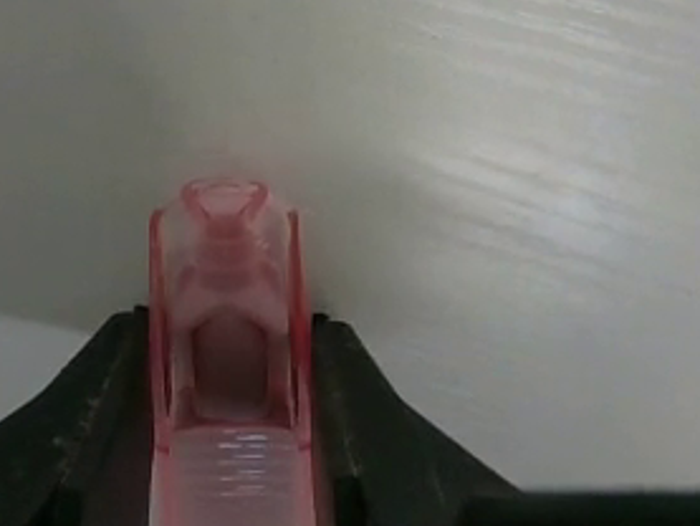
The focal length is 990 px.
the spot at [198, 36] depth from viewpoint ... 12.9 cm.
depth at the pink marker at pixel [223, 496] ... 14.3 cm.
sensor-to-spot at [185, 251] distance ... 13.9 cm.
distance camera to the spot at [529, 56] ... 13.4 cm.
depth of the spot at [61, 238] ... 14.4 cm.
